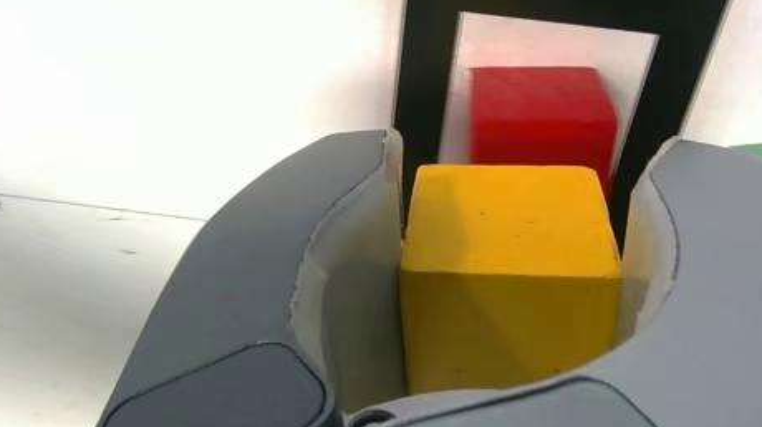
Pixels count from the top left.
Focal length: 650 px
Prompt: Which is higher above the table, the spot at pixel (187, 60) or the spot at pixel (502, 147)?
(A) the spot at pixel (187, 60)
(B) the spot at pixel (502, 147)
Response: B

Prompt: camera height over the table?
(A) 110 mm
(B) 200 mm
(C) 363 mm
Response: B

